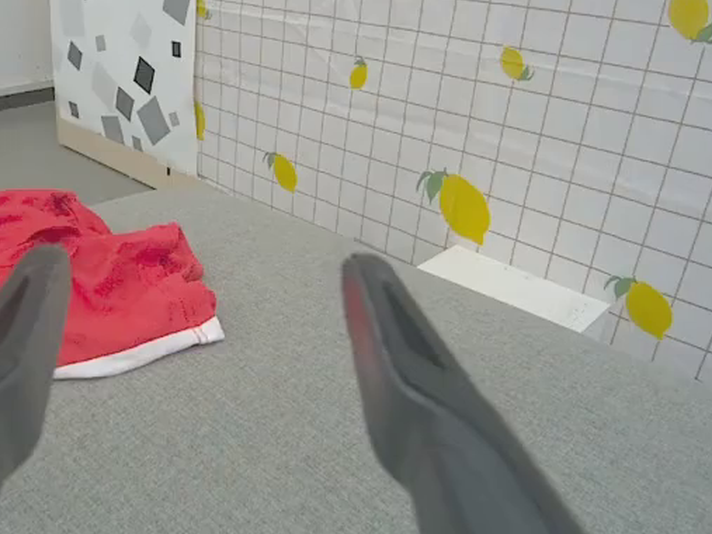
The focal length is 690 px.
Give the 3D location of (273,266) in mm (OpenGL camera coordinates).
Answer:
(-58, 0, -499)

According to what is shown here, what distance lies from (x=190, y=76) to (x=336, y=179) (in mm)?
381

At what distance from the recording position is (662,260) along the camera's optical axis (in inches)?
36.46

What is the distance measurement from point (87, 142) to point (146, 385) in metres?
1.39

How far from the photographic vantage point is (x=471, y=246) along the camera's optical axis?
3.518 ft

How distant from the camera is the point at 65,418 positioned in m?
0.33

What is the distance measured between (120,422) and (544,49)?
0.76m

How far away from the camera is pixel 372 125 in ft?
3.60

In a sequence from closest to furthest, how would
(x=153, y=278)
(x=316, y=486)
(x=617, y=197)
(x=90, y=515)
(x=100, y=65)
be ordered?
(x=90, y=515) < (x=316, y=486) < (x=153, y=278) < (x=617, y=197) < (x=100, y=65)

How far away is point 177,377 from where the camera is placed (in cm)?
37.3

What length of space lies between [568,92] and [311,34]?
0.40 m

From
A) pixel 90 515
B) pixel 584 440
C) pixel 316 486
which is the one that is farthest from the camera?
pixel 584 440

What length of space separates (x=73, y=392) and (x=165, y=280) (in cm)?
10.2

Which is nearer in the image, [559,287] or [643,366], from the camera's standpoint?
[643,366]

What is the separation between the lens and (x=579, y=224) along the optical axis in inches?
38.17

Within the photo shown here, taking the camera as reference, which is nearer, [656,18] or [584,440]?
[584,440]

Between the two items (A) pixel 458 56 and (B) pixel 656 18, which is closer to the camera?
(B) pixel 656 18

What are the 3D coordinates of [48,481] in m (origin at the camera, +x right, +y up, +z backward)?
(-0.136, -0.098, -0.299)

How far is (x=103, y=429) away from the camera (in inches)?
13.01

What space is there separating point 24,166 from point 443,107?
1062 millimetres

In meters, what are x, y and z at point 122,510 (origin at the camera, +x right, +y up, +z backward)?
(-0.098, -0.105, -0.292)

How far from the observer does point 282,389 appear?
37.6cm

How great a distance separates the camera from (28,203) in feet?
1.43
